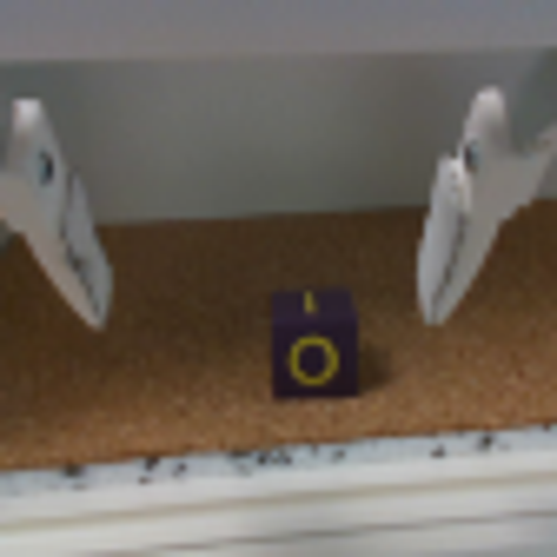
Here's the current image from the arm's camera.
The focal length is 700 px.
Prompt: What's the length of the vector from the surface at (195,387) to the surface at (142,69)? [centimetres] Reply in plain English.
Response: I'd say 29.9 centimetres.

Prompt: What depth would a depth sensor at the camera report for the surface at (202,116)? [centimetres] Reply in plain English.
Response: Approximately 52.7 centimetres.

Prompt: Check which of the surface at (208,76) and the surface at (195,387) is farther from the camera. Reply in plain English.
Response: The surface at (208,76) is more distant.

Prompt: From this vantage point, how far off is the surface at (374,268)? [centimetres] Reply in plain English.
Response: Depth: 42.8 centimetres.

Prompt: Looking at this photo, what's the depth of the surface at (149,215)? [centimetres] Reply in plain English.
Response: Roughly 54.6 centimetres from the viewpoint.

